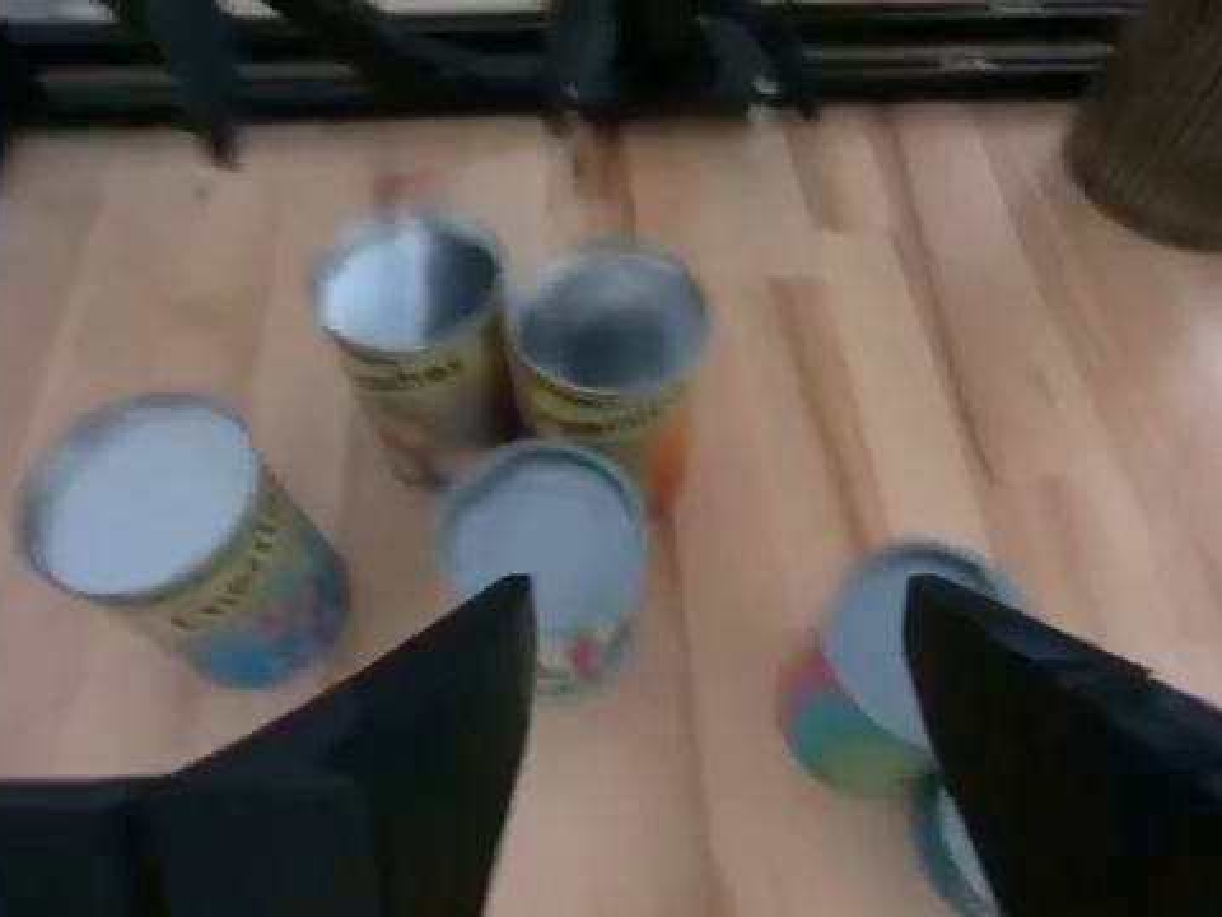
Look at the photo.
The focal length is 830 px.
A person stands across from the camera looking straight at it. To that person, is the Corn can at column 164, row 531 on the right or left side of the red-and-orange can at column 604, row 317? right
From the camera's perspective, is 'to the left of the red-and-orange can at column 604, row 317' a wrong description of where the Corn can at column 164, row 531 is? no
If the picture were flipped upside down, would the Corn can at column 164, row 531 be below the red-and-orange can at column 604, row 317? no
